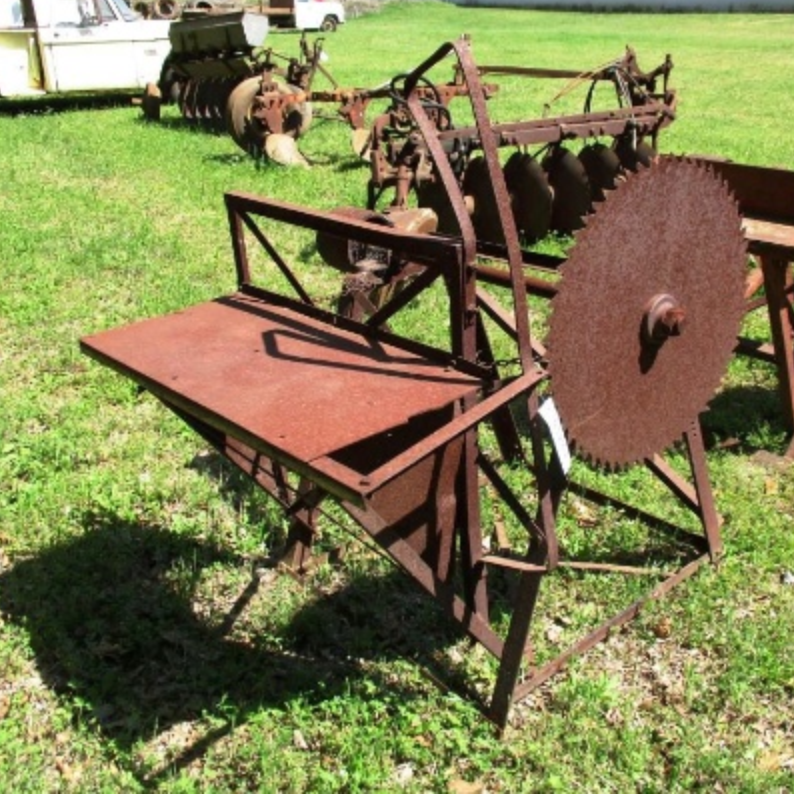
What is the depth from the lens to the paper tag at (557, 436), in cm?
229.7
